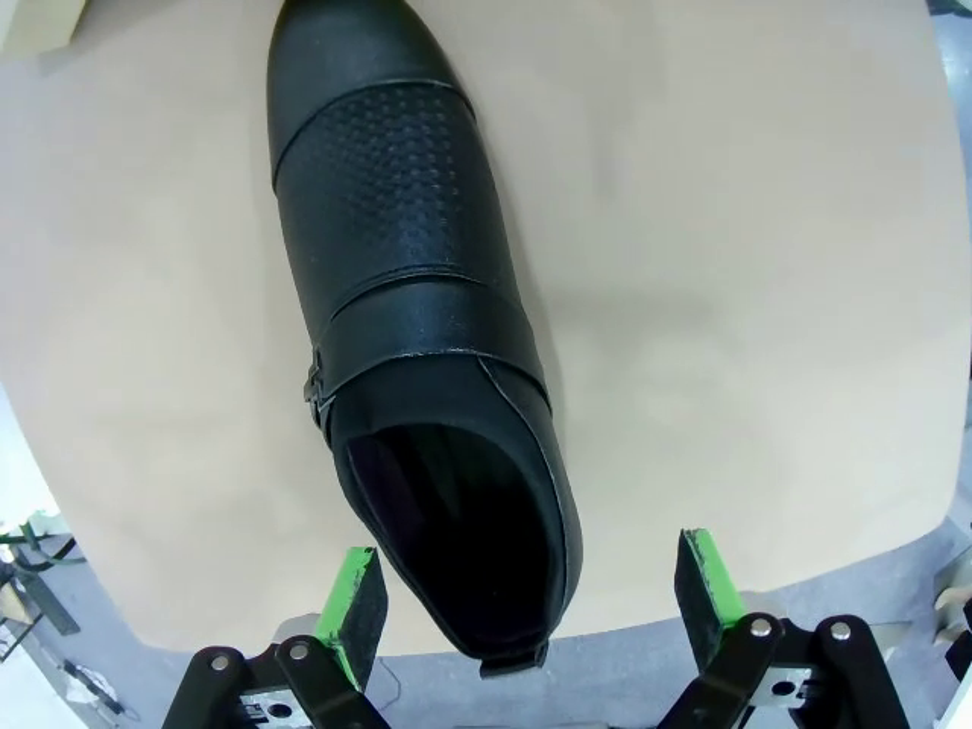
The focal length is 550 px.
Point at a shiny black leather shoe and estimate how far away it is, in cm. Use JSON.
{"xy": [427, 391], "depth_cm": 14.0}
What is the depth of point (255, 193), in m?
0.225
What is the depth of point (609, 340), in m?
0.235
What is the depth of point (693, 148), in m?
0.204
